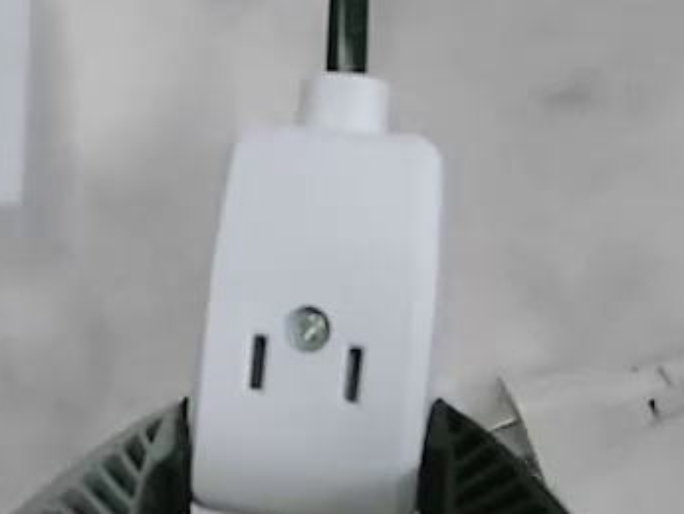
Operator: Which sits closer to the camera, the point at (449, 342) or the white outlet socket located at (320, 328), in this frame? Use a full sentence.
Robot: Of the white outlet socket located at (320, 328) and the point at (449, 342), the one nearer the lens is the white outlet socket located at (320, 328).
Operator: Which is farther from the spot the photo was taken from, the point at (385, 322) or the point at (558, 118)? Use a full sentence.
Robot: Of the point at (385, 322) and the point at (558, 118), the one farther from the camera is the point at (558, 118).
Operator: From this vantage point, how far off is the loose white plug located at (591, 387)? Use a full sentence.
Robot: The loose white plug located at (591, 387) lies at roughly 174 millimeters from the camera.
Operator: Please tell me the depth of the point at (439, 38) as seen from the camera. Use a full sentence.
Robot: The camera sees the point at (439, 38) at a depth of 156 millimeters.
